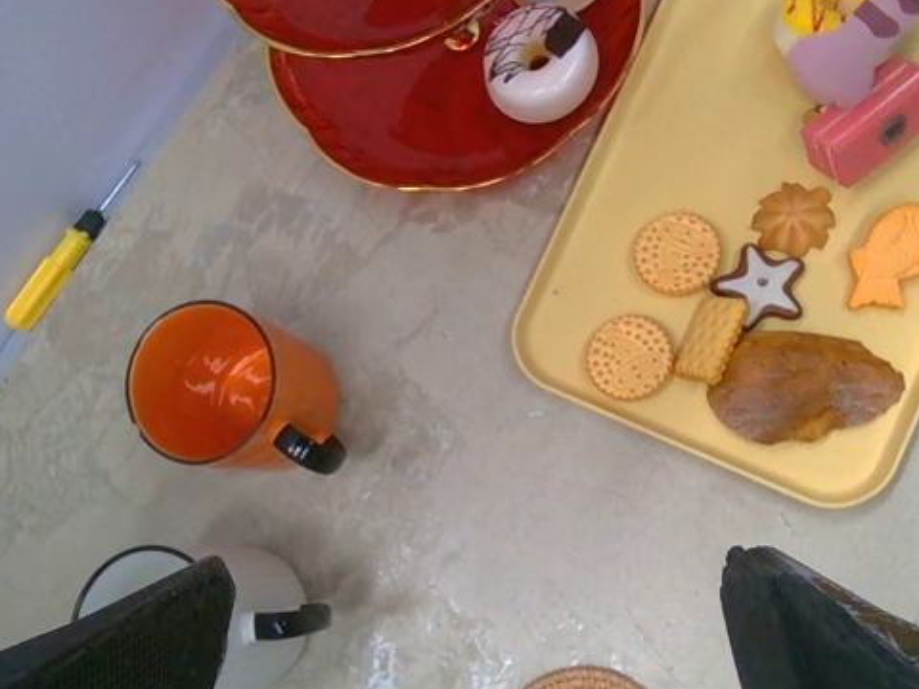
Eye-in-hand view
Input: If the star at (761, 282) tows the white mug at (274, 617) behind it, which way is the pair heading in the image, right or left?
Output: right
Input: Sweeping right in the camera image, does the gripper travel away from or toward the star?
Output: toward
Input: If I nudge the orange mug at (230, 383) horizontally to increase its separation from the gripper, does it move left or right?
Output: left
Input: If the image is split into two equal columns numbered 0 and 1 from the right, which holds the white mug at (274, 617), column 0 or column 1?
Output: column 1
